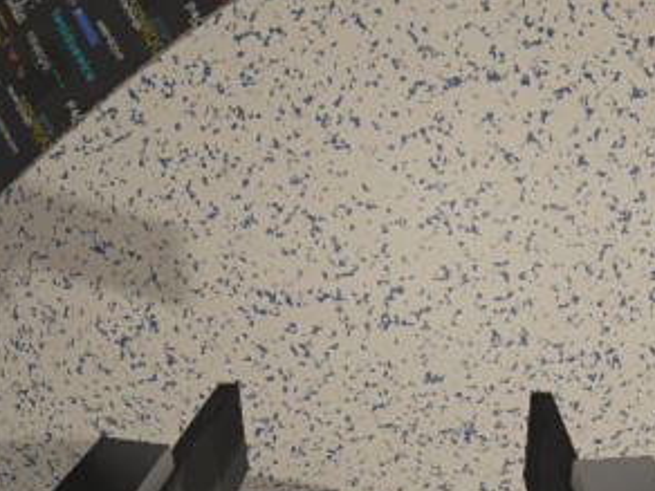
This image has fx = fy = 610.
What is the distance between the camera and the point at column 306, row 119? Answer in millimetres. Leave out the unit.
181
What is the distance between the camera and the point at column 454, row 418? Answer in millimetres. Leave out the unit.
198
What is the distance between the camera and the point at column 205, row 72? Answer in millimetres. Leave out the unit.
181
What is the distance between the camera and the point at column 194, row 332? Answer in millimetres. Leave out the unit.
201
